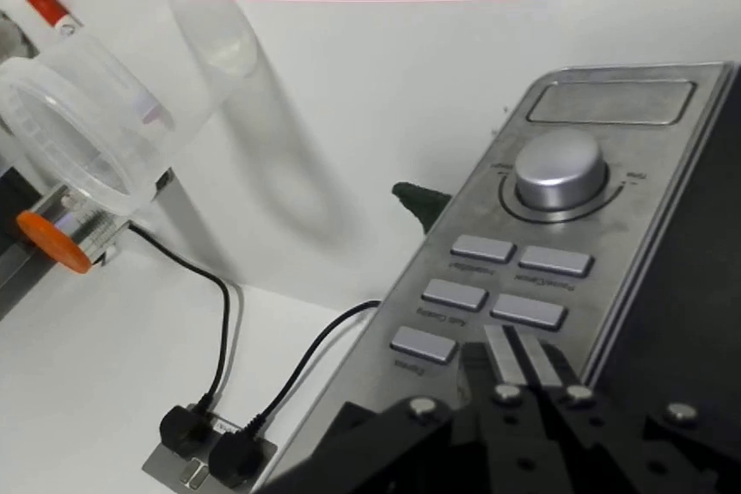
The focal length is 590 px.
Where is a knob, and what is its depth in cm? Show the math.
Location: (560, 169)
Opposite edges: (517, 185), (601, 155)
Span in pixels = √((601 − 517)² + (185 − 155)²) = 89 px
True span ≈ 3.0 cm
Distance from the camera = focal length × true span / span in pixels = 590 × 3.0 / 89 = 19.9 cm
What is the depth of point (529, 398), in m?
0.13
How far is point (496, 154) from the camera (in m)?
0.24
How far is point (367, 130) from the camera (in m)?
0.39
